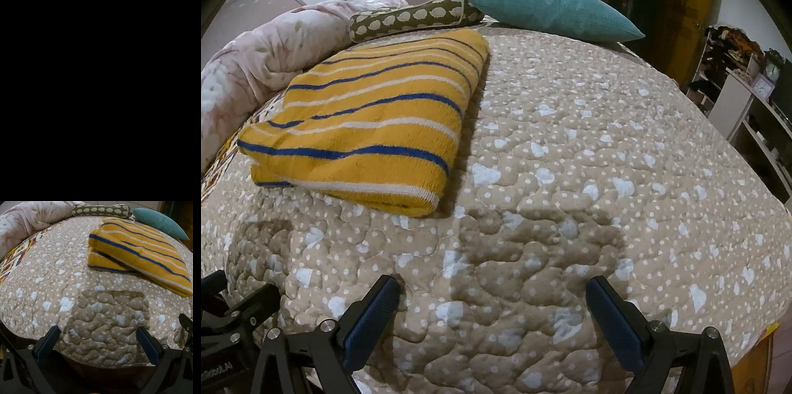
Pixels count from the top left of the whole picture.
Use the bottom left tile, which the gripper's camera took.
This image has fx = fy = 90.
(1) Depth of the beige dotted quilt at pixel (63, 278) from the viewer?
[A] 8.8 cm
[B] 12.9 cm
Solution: B
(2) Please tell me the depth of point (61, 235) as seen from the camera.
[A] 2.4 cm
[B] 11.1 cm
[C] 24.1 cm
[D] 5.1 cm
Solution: C
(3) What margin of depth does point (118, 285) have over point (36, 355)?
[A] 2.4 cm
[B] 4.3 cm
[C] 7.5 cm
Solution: C
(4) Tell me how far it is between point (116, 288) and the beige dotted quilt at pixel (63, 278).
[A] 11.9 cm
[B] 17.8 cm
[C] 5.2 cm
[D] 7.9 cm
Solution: D
